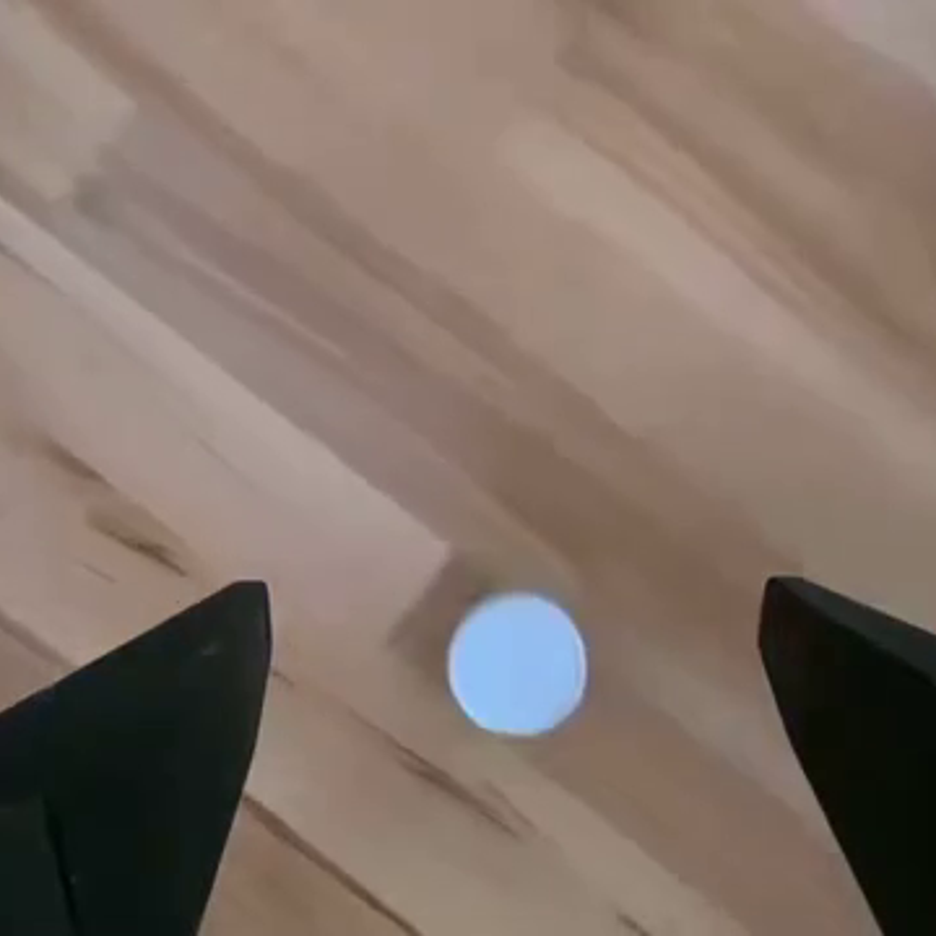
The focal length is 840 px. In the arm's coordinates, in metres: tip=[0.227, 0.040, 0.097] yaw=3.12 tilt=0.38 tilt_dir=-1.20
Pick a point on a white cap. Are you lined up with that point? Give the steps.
White cap: pixel (513, 661)
Going straight down, the gripper lands at: (552, 535)
Gap right in the picture: about -0.006 m
Gap up in the picture: about -0.018 m
Picture right, in the arm's axes = (cos(yaw), sin(yaw)) = (cos(3.12), sin(3.12)) = (-1.000, 0.022)
Picture up, in the arm's axes = (-sin(yaw), cos(yaw)) = (-0.022, -1.000)
Move = gap right * picture right + gap up * picture up = -0.006 * (-1.000, 0.022) + (-0.018) * (-0.022, -1.000) = (0.006, 0.018) m
Goal = tip + move = (0.227, 0.040) + (0.006, 0.018) = (0.233, 0.058) m
Length of the move = sqrt(0.006^2 + 0.018^2) = 0.019 m
Lined up (within 0.02 m)? 0.019 < 0.02, so yes
